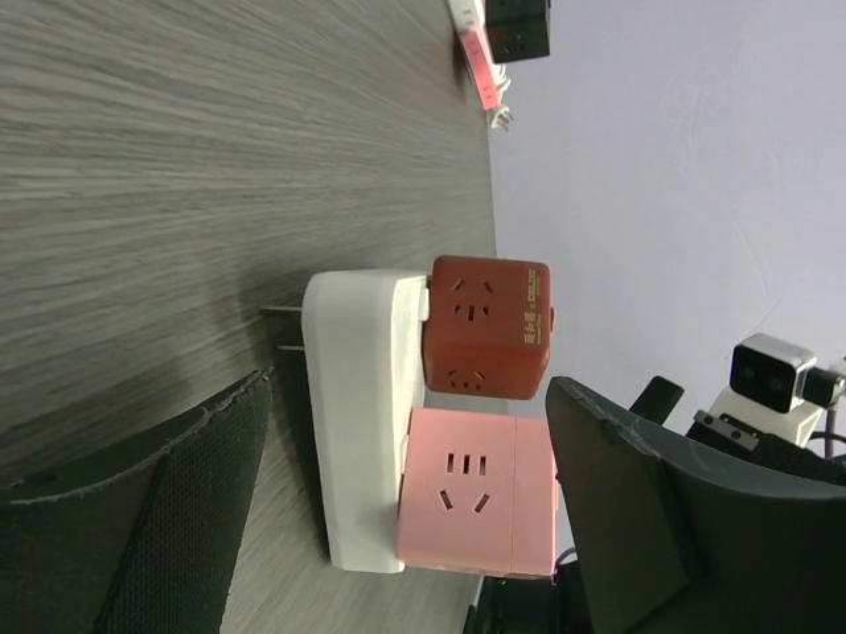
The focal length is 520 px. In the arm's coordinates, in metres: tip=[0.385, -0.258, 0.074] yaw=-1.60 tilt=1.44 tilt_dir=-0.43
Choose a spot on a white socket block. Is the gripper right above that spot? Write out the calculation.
White socket block: pixel (362, 316)
Spot straight below the gripper: (230, 392)
Offset right in the picture ≈ 0.007 m
Offset up in the picture ≈ 0.024 m
Picture right, in the arm's axes = (cos(yaw), sin(yaw)) = (cos(-1.60), sin(-1.60)) = (-0.029, -1.000)
Picture up, in the arm's axes = (-sin(yaw), cos(yaw)) = (1.000, -0.029)
Move = offset right × picture right + offset up × picture up = 0.007 × (-0.029, -1.000) + 0.024 × (1.000, -0.029) = (0.024, -0.008) m
New position = tip + move = (0.385, -0.258) + (0.024, -0.008) = (0.409, -0.266) m
Length of the move = √(0.024² + (-0.008)²) = 0.025 m
Lined up (within 0.02 m)? 0.025 ≥ 0.02, so no
